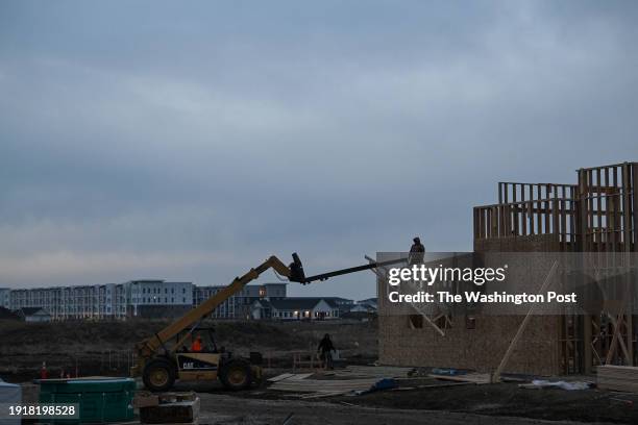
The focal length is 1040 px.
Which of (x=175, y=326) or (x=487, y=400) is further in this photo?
(x=175, y=326)

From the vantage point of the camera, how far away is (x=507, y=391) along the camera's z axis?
26.3 metres

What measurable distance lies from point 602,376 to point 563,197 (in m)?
9.59

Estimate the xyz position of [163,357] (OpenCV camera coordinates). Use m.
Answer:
(-4.53, 4.23, 30.25)

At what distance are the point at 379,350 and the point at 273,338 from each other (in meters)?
38.0

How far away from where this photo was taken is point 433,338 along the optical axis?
117 ft

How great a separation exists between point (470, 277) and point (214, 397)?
10.5 metres

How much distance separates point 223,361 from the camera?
100 ft

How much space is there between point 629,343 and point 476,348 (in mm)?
5388

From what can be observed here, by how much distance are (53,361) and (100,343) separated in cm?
2272

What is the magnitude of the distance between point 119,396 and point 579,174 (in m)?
16.8

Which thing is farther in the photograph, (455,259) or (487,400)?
(455,259)

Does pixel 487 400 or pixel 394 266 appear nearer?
pixel 487 400

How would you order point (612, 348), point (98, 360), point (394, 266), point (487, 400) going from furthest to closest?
point (98, 360) → point (394, 266) → point (612, 348) → point (487, 400)

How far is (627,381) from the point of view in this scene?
24734mm

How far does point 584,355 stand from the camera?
30891mm

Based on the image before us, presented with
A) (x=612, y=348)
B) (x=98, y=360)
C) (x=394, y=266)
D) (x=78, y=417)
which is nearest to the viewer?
(x=78, y=417)

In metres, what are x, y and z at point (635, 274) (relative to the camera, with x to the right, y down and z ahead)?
(9.09, 1.78, 29.91)

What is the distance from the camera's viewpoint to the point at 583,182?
31.5 metres

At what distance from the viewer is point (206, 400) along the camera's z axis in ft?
89.7

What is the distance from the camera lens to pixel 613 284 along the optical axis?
30.4 metres

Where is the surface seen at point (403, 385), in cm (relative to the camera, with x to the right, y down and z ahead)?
(239, 488, 2928)

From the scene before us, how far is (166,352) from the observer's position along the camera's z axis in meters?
30.6
